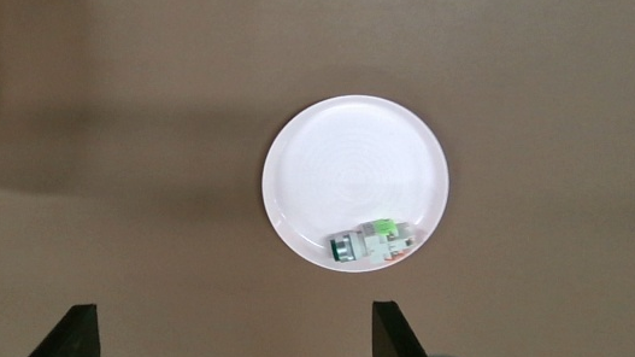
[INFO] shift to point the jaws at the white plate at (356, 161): Right by 10.5 cm and up by 0.4 cm
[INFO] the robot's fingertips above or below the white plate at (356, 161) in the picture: Below
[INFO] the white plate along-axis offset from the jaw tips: 31.6 cm
